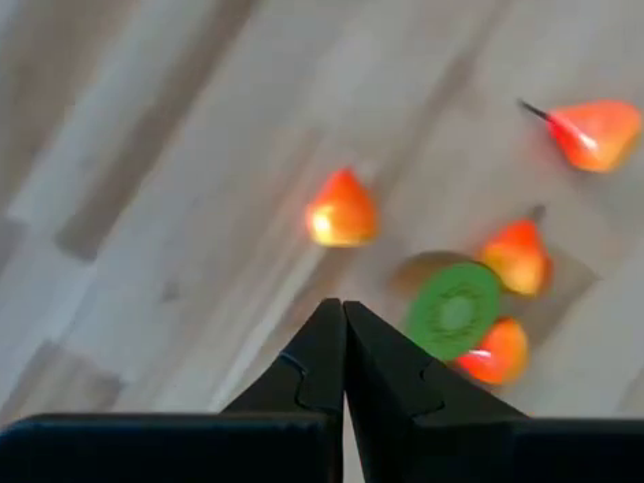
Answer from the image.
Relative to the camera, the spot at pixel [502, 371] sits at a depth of 8.0 inches.
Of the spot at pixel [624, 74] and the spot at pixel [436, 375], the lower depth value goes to the spot at pixel [436, 375].
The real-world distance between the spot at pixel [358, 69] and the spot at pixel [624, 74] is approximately 5.2 inches.
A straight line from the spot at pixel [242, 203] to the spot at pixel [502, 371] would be 5.6 inches long.
